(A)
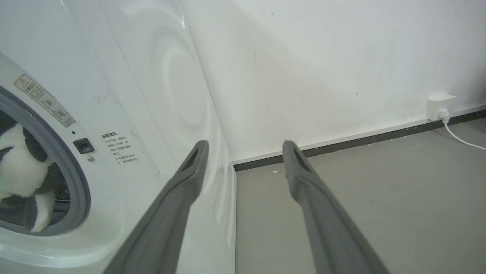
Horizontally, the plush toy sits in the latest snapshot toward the left.
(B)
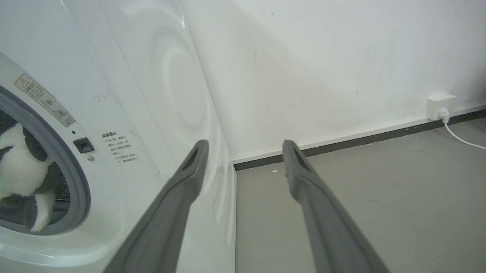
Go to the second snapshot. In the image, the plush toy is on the left.
